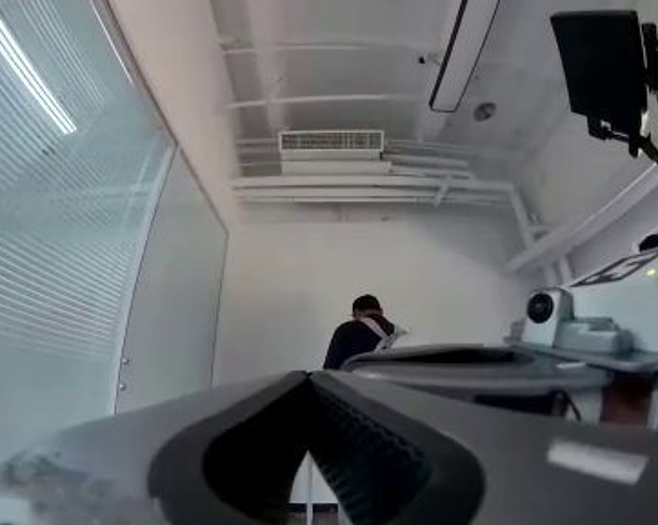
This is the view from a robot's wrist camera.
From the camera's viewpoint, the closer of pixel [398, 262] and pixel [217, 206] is pixel [217, 206].
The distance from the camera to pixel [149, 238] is 1.12m.
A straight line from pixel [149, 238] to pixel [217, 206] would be 0.85m long.
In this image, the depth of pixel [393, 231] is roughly 2.56m.
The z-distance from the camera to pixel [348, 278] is 2.37m.
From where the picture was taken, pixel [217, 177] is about 1.82m away.
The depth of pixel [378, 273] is 2.43m.
